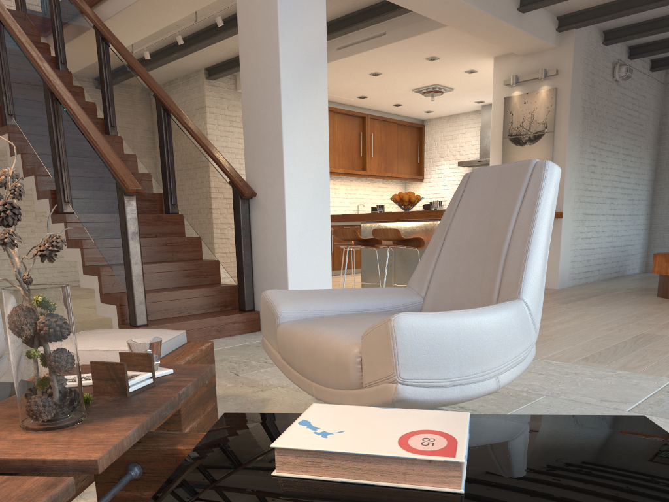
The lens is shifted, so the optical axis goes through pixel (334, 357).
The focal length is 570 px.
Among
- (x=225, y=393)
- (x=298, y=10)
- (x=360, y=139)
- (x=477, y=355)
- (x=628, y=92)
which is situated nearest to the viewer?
(x=477, y=355)

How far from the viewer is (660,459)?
1021 millimetres

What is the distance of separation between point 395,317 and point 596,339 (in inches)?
112

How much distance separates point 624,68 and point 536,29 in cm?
183

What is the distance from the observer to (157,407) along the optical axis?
1249 millimetres

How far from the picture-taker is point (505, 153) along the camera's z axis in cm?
713

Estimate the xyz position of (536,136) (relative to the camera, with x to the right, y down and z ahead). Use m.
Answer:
(2.42, -2.64, 6.83)

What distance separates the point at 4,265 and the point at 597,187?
8.13m

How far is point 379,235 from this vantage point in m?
5.46

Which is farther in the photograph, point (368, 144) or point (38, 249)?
point (368, 144)

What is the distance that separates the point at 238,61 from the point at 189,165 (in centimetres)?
382

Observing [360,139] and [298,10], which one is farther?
[360,139]

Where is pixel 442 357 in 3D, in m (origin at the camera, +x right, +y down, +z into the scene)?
(0.30, 0.00, 1.59)

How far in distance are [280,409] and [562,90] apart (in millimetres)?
5968

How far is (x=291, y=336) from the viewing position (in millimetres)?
2065

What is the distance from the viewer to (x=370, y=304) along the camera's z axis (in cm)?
239

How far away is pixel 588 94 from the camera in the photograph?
6826 mm

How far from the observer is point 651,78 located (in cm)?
825

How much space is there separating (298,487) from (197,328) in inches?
128

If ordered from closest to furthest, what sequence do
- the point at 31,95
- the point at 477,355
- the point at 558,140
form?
the point at 477,355
the point at 31,95
the point at 558,140

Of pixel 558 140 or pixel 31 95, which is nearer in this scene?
pixel 31 95

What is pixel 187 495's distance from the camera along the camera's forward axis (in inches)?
36.3

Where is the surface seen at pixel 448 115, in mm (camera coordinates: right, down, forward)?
(2129, -4515, 10637)
